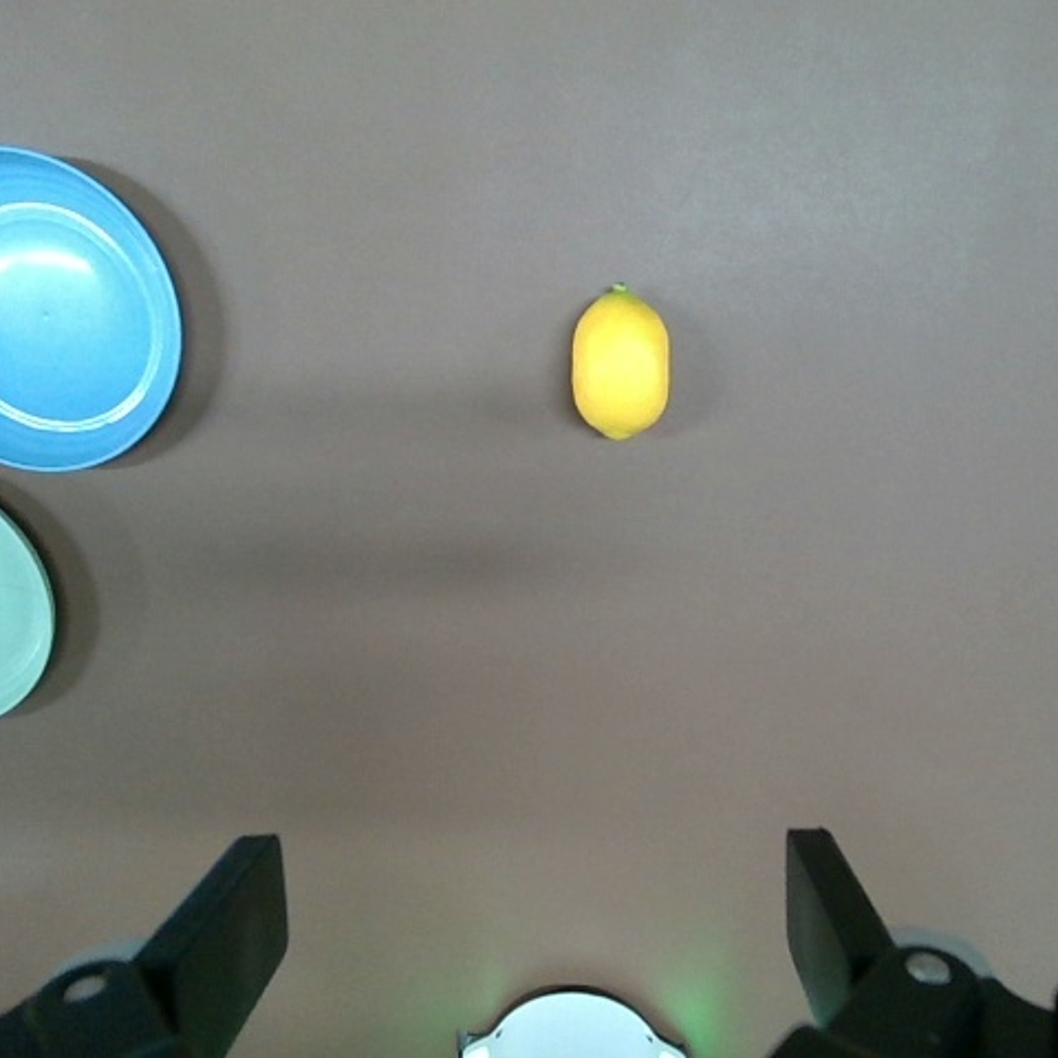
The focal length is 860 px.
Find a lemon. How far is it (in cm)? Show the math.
Position in the image: (620, 336)
Edge pixels: (620, 285), (620, 439)
Size in pixels = 439 - 285 = 154 px
Actual size ≈ 9.2 cm
Depth = focal length · actual size / size in pixels = 860 · 9.2 / 154 = 51.4 cm
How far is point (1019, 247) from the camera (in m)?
0.52
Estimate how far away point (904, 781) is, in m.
0.62
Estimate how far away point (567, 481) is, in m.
0.57
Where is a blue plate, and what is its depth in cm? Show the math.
Position in the image: (31, 320)
Edge pixels: (31, 153), (31, 468)
Size in pixels = 468 - 153 = 315 px
Actual size ≈ 19.3 cm
Depth = focal length · actual size / size in pixels = 860 · 19.3 / 315 = 52.7 cm
